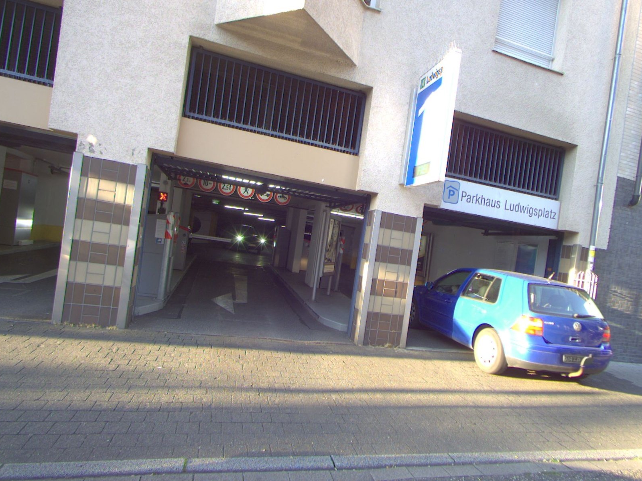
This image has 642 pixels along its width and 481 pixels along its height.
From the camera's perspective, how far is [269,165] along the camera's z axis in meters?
5.76

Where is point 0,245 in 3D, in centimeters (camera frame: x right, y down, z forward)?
(-829, 14, 1076)

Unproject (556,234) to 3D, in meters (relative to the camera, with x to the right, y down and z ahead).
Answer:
(4.52, -0.12, 7.36)

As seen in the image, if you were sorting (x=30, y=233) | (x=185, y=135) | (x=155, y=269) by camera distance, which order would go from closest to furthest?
(x=185, y=135), (x=155, y=269), (x=30, y=233)

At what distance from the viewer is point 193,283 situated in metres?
9.56

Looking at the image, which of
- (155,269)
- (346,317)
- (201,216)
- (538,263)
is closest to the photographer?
(155,269)

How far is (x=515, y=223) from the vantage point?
272 inches

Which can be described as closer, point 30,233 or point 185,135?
point 185,135

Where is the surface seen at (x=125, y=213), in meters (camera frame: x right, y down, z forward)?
(-2.46, -0.32, 5.15)

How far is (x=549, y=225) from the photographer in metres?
6.97

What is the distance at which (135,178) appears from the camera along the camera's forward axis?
17.0 feet

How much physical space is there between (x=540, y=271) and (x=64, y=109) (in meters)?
8.52

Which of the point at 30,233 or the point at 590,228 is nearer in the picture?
the point at 590,228

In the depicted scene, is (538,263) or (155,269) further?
(538,263)

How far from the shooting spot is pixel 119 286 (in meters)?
5.15

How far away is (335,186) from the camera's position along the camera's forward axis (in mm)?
5989

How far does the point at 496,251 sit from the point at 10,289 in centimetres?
968

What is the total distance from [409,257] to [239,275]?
7.26 meters

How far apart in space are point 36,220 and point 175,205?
13.5ft

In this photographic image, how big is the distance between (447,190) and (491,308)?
199 cm

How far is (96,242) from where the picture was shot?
508 cm

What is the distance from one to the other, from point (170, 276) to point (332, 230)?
3499 mm

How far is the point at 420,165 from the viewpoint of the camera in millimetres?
5483
